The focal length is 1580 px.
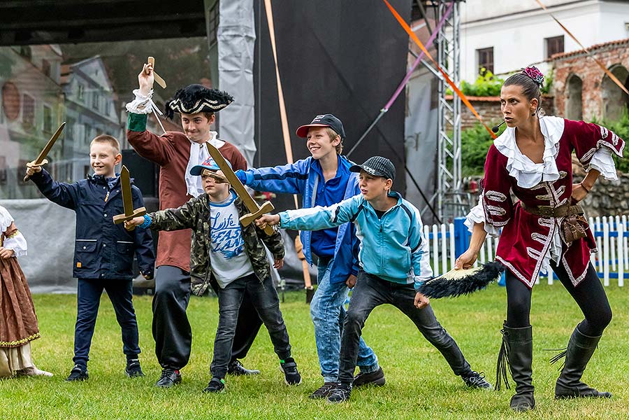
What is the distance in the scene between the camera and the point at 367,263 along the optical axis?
30.5ft

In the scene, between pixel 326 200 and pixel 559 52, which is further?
pixel 559 52

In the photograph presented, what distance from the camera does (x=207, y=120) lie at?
10.2 metres

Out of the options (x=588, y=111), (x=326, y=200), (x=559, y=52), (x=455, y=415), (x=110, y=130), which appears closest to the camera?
(x=455, y=415)

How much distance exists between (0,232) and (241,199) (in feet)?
8.36

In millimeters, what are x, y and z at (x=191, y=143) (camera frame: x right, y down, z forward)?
(-807, -436, 10312)

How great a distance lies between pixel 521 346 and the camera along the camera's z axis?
8.23 metres

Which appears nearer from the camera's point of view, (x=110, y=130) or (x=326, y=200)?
(x=326, y=200)

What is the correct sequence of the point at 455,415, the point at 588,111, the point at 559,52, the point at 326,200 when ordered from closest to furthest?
the point at 455,415, the point at 326,200, the point at 588,111, the point at 559,52

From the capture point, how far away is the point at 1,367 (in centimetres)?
1055

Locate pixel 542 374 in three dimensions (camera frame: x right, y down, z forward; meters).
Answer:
(1.52, 1.09, 10.50)

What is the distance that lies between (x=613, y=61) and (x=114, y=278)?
38.3m

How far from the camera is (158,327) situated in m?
10.0

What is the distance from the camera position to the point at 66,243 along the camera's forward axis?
815 inches

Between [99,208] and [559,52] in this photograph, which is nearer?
[99,208]

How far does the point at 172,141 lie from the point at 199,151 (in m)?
0.19

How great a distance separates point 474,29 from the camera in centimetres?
7115

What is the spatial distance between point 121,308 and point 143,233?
55 centimetres

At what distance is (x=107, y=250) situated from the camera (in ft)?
35.0

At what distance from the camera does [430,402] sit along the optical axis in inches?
348

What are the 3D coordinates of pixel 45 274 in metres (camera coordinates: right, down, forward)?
(-3.52, 0.84, 20.60)

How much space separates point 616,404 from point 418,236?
5.20 ft

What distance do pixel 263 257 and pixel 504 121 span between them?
87.1 inches
